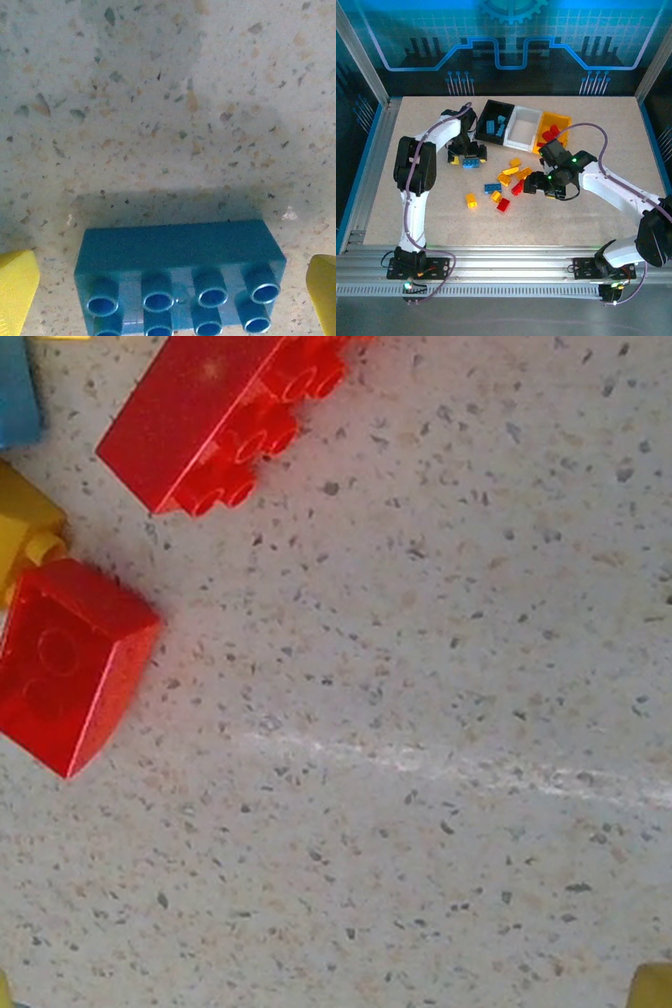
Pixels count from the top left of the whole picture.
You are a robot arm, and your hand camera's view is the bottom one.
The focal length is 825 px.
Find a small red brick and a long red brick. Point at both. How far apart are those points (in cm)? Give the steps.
Small red brick: at (68, 666), depth ≈ 20.8 cm
Long red brick: at (246, 353), depth ≈ 15.2 cm
Difference across the image ≈ 7.4 cm
Depth difference = 20.8 - 15.2 = 5.6 cm
Distance = sqrt(difference across the image^2 + depth difference^2) = sqrt(7.4^2 + 5.6^2) = 9.3 cm
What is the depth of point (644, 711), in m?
0.176
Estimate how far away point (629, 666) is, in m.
0.174
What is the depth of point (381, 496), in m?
0.183
